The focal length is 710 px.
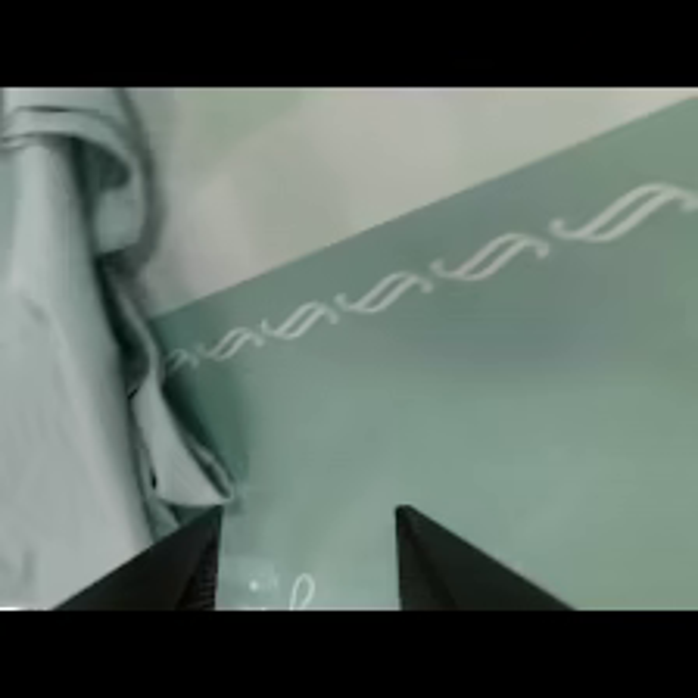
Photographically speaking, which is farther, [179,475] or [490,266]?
[179,475]

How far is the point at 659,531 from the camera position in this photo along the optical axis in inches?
7.67

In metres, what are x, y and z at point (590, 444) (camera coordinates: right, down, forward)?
(0.080, 0.016, 0.199)

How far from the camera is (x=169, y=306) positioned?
28.5 cm

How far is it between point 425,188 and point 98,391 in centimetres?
16.2

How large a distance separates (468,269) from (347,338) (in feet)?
0.164

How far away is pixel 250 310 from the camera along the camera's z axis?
0.260 m

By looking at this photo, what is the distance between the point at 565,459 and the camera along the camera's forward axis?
0.205m

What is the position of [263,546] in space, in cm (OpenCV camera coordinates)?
(-1.7, 6.7, 30.1)

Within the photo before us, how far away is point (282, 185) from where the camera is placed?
0.232 m

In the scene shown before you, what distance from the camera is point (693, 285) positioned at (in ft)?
0.561

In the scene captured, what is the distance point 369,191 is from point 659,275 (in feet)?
0.274

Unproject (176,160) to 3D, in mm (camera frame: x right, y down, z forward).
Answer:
(-45, -81, 256)

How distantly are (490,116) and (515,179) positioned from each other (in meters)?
0.017

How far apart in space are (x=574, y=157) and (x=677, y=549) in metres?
0.107

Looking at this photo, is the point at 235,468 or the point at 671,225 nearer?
the point at 671,225

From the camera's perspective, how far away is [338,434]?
0.255 m

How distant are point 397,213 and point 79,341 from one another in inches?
5.74

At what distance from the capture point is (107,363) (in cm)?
29.5

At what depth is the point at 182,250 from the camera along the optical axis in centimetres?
27.0

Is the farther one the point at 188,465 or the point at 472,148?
the point at 188,465
